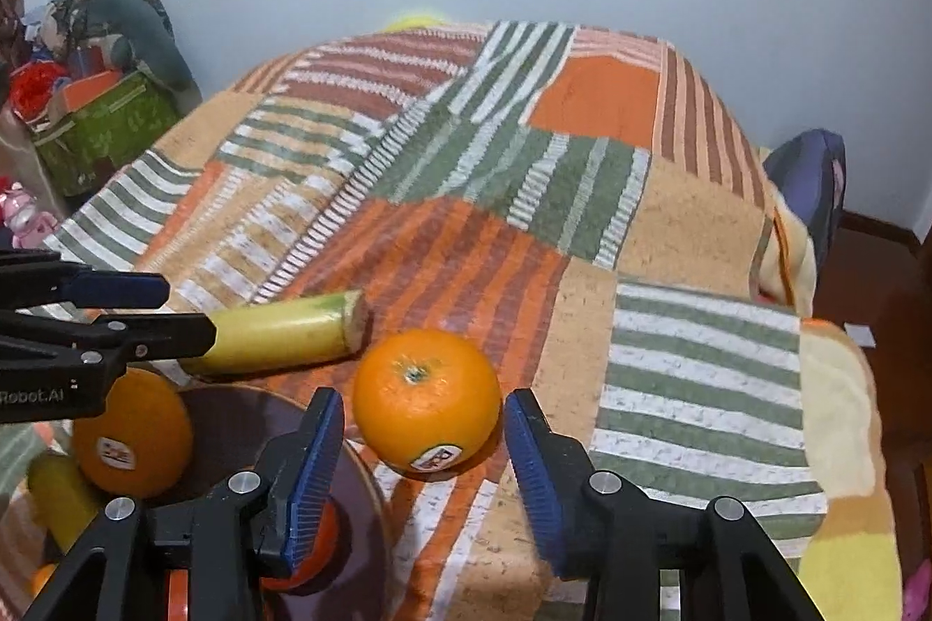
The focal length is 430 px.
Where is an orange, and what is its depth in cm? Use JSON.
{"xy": [427, 399], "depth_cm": 16.1}
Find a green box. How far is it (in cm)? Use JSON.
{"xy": [105, 135], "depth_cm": 106.1}
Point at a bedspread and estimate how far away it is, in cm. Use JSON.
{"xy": [555, 194], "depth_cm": 29.3}
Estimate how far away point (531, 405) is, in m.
0.11
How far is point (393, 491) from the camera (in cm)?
17.3
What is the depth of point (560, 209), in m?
0.29
